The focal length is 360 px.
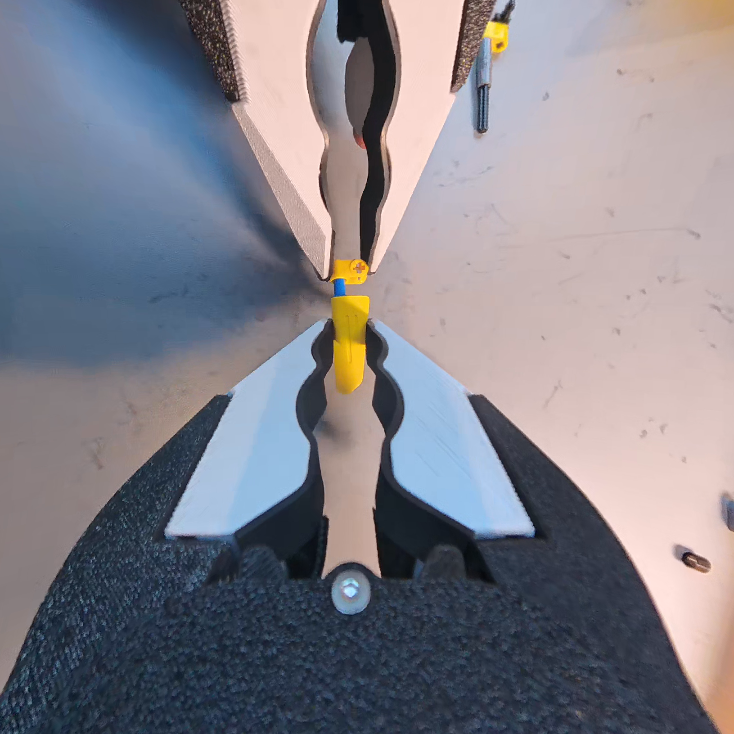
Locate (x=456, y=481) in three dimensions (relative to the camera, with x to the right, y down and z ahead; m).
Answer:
(0.018, 0.023, 0.073)

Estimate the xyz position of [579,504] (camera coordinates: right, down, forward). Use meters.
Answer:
(0.040, 0.026, 0.070)

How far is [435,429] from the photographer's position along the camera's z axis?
3.36 inches

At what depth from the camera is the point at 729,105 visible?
0.704 feet

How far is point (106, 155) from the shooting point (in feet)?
0.49

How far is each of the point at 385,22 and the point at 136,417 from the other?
15.9 cm

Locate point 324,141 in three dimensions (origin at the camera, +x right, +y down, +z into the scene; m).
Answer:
(-0.013, -0.068, 0.107)

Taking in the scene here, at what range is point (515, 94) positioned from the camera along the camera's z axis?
188mm

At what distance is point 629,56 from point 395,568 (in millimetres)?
298

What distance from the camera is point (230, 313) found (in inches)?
6.12

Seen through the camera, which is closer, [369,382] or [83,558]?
[83,558]

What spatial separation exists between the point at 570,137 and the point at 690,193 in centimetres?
7.8

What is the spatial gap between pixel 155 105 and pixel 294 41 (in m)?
0.10

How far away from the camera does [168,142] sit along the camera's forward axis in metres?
0.15

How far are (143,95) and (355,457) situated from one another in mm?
184

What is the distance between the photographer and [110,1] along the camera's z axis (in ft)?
0.49

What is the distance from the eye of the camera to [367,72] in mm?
124

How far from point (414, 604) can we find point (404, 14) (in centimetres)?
13.3

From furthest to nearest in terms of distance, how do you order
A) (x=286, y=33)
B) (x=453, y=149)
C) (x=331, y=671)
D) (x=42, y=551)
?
(x=453, y=149)
(x=42, y=551)
(x=286, y=33)
(x=331, y=671)

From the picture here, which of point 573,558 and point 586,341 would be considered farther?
point 586,341

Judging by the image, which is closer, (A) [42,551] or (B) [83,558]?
(B) [83,558]

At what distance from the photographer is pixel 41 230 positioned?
142mm

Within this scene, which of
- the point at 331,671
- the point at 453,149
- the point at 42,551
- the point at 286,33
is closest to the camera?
the point at 331,671
